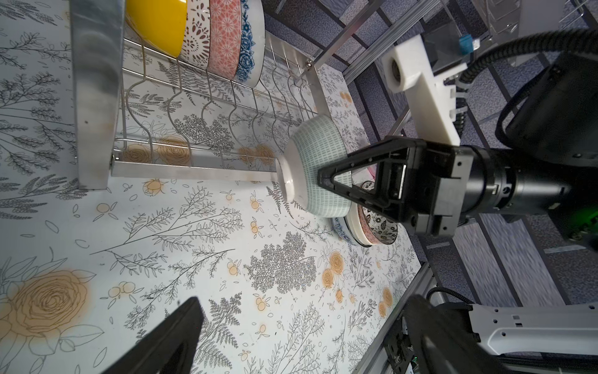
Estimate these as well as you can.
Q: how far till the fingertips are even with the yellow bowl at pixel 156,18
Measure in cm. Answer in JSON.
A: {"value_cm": 21}
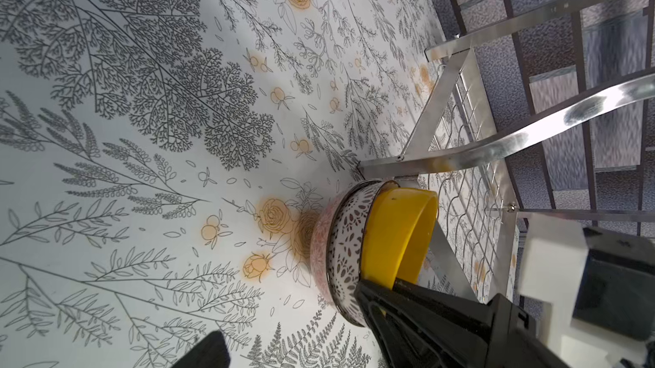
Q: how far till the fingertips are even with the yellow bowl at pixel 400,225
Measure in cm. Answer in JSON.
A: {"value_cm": 9}
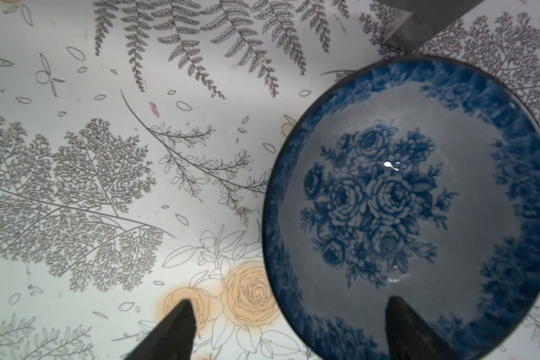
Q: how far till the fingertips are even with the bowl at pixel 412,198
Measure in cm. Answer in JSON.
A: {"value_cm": 5}
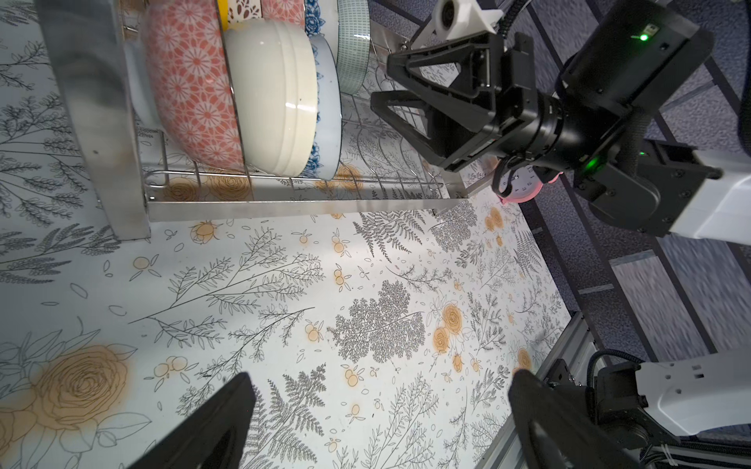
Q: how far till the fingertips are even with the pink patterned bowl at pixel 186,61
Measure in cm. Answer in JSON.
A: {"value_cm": 11}
